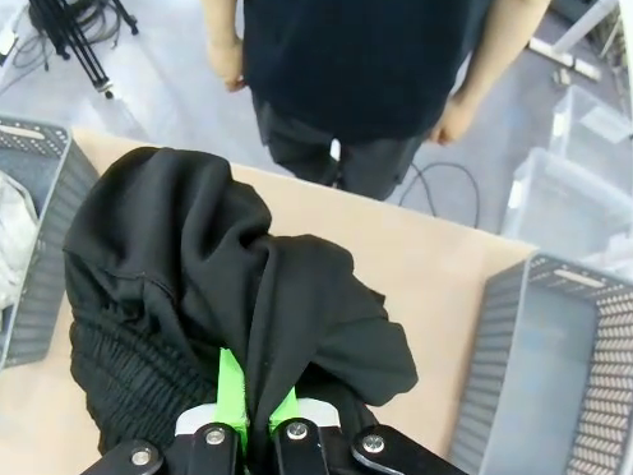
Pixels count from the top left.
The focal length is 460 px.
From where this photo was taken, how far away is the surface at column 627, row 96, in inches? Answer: 71.0 in
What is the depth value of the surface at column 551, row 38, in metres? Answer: 1.821 m
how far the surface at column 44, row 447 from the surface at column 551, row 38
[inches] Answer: 90.6 in
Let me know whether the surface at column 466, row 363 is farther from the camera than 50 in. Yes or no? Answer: no
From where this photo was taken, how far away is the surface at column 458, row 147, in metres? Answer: 1.635 m
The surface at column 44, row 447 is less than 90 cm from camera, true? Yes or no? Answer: yes
